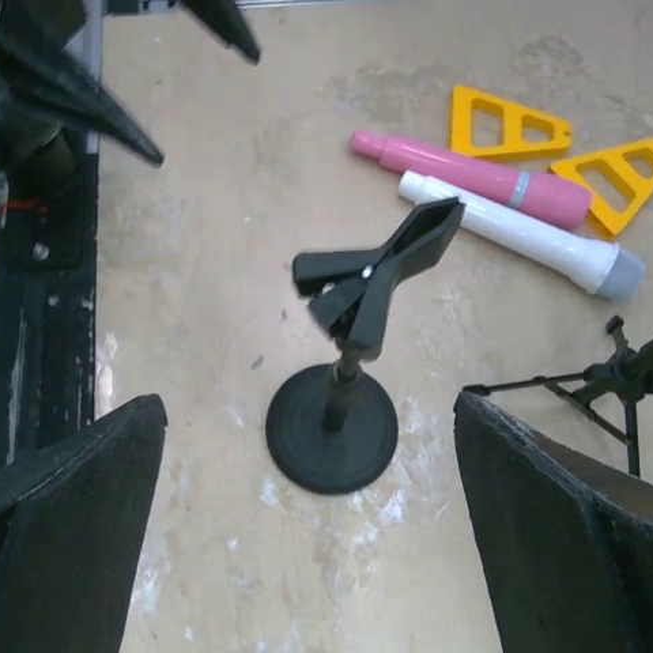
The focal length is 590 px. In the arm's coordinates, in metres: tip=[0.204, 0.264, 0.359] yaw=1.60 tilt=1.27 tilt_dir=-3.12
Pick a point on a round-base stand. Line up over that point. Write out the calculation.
Round-base stand: at (331, 461)
Spot straight below the gripper: (294, 564)
Error right in the picture ≈ 0.028 m
Error up in the picture ≈ 0.076 m
Picture right, in the arm's axes = (cos(yaw), sin(yaw)) = (cos(1.60), sin(1.60)) = (-0.029, 1.000)
Picture up, in the arm's axes = (-sin(yaw), cos(yaw)) = (-1.000, -0.029)
Move = error right · picture right + error up · picture up = 0.028 · (-0.029, 1.000) + 0.076 · (-1.000, -0.029) = (-0.077, 0.026) m
Target = tip + move = (0.204, 0.264) + (-0.077, 0.026) = (0.127, 0.290) m
Length of the move = √((-0.077)² + 0.026²) = 0.081 m
Lined up to begin with (within 0.02 m)? 0.081 ≥ 0.02, so no
